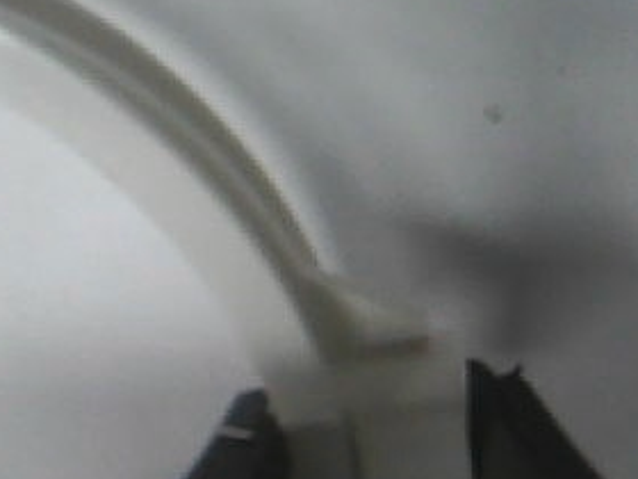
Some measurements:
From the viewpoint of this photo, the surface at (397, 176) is 13.4 centimetres away.
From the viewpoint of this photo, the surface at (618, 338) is 13.7 centimetres away.
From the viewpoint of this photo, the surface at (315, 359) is 11.9 centimetres away.
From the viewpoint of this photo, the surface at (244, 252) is 11.8 centimetres away.
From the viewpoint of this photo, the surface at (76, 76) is 11.5 centimetres away.
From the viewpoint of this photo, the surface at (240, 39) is 13.1 centimetres away.
